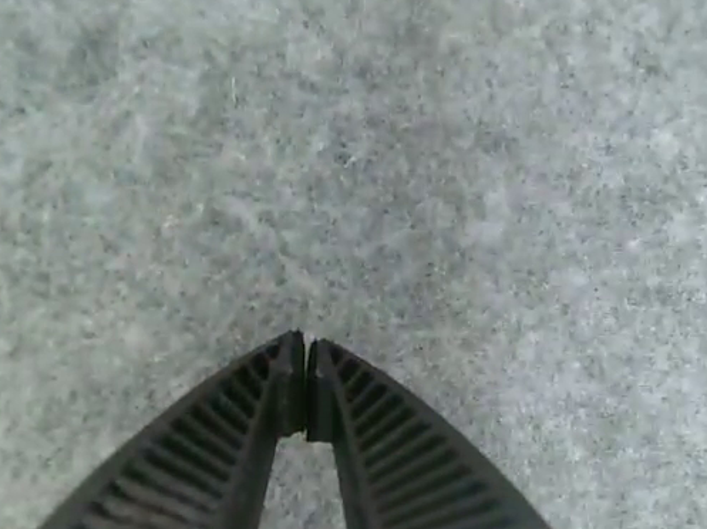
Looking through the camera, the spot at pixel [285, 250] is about 14.1cm away.
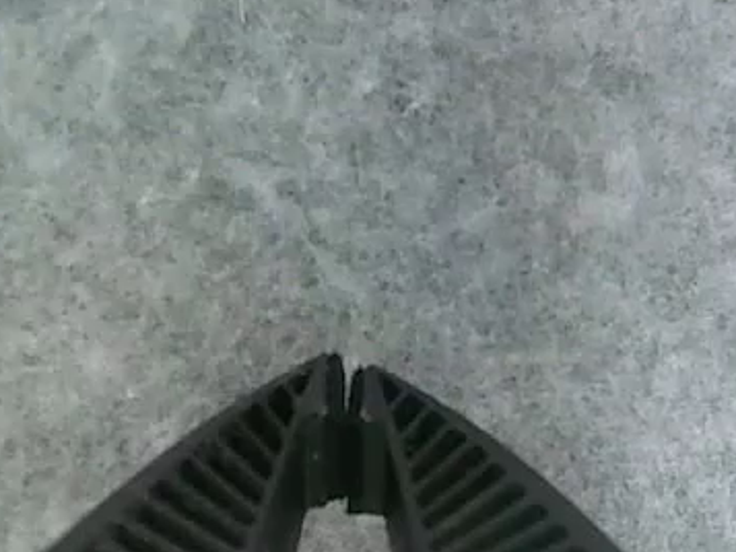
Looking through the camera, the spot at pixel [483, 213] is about 14.9cm away.
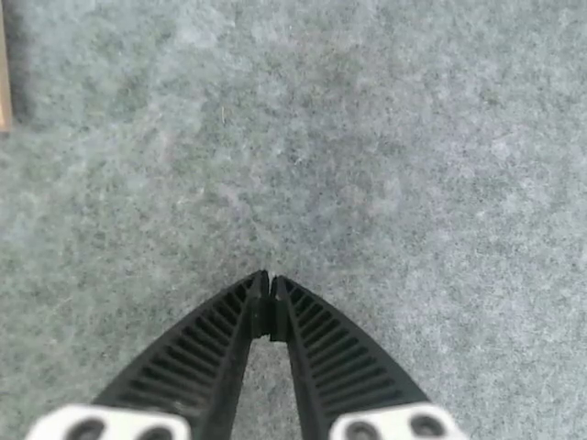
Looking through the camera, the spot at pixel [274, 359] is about 13.8cm away.
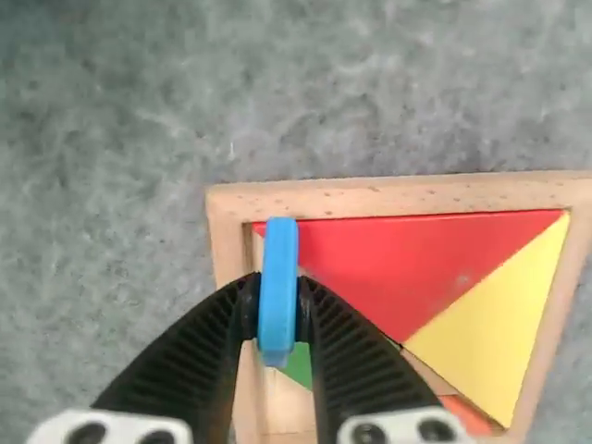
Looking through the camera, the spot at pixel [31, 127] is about 12.3cm away.
